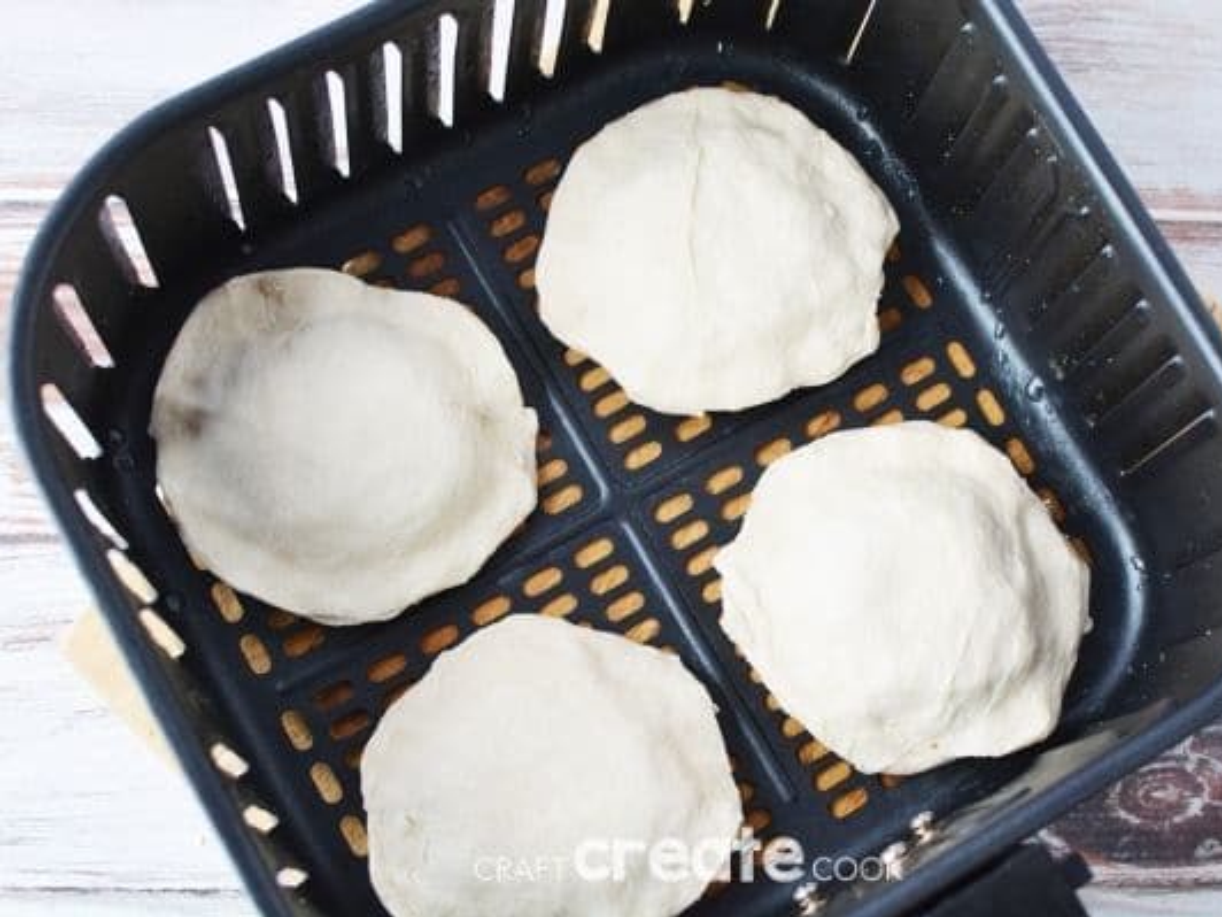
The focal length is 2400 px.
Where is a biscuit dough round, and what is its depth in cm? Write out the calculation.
Position in the image: (338, 444)
Endpoints: (159, 384), (531, 504)
Apparent size = √((531 − 159)² + (504 − 384)²) = 391 px
Actual size ≈ 8.9 cm
Distance from the camera = focal length × actual size ÷ apparent size = 2400 × 8.9 ÷ 391 = 54.6 cm
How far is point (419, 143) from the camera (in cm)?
56.8
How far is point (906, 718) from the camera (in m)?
0.542
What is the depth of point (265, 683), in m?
0.540
